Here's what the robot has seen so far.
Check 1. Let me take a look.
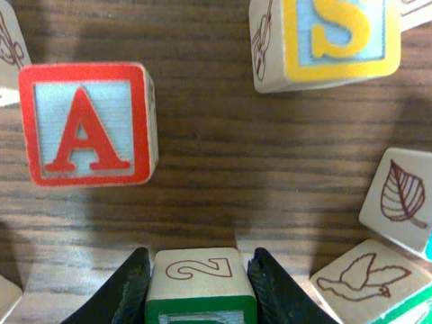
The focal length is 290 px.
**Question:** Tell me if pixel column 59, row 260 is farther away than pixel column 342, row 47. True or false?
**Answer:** true

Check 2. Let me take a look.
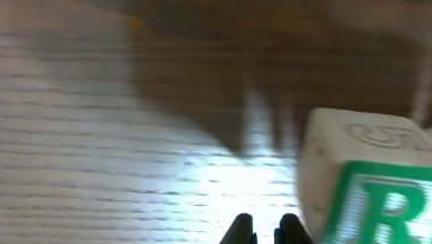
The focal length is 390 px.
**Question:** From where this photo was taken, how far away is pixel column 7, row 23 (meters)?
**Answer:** 0.100 m

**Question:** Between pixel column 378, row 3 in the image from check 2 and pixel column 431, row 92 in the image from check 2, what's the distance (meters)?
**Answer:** 0.031 m

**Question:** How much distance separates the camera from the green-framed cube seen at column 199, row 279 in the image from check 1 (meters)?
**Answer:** 0.080 m

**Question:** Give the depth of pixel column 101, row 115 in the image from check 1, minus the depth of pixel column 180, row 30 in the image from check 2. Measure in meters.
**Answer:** -0.032 m

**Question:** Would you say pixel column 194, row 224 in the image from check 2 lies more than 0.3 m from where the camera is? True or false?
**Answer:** false

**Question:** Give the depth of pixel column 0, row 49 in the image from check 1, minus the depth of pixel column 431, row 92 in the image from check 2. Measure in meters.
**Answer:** -0.029 m

